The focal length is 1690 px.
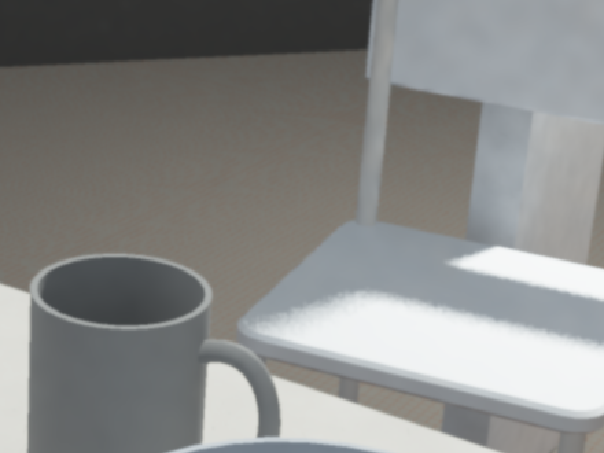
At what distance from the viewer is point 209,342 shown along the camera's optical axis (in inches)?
27.94

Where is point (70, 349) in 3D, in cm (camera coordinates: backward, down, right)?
(-68.8, 5.0, -9.5)

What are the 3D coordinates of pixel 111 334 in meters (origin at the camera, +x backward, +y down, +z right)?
(-0.681, 0.044, -0.077)

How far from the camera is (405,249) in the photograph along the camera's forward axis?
2219 mm

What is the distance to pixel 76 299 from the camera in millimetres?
748

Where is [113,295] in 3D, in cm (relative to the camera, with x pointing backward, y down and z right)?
(-75.6, 3.1, -8.5)

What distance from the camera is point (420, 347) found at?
6.384 ft

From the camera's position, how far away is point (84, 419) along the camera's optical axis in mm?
697

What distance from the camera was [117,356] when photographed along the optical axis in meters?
0.685

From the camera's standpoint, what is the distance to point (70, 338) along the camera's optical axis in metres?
0.687

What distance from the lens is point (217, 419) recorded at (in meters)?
0.842

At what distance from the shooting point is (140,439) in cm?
70.2
